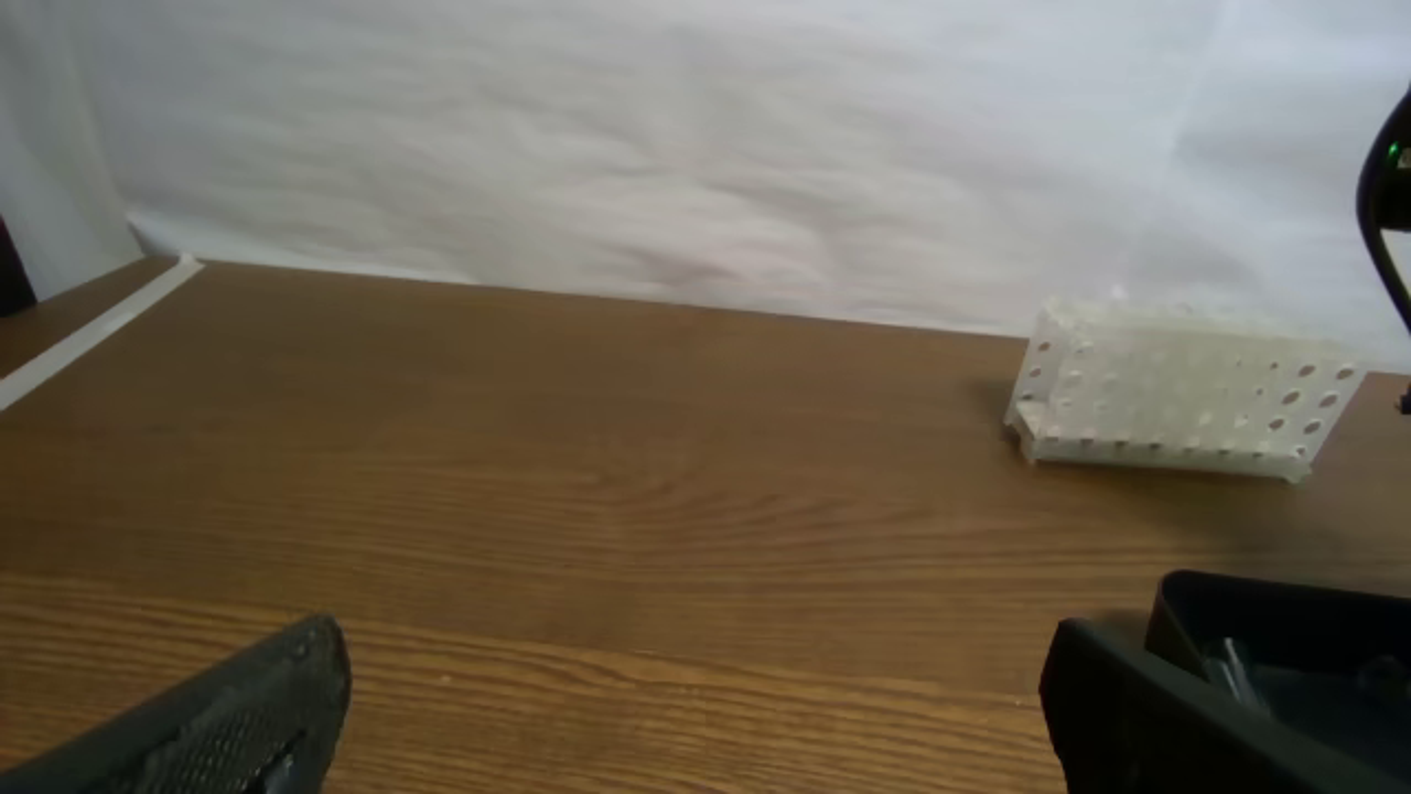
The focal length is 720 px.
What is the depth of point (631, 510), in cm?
39.2
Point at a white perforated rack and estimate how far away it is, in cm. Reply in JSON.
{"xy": [1154, 387], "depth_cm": 43.7}
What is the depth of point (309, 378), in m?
0.495
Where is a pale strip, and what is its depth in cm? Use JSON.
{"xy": [40, 367], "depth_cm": 48.6}
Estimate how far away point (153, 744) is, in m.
0.067
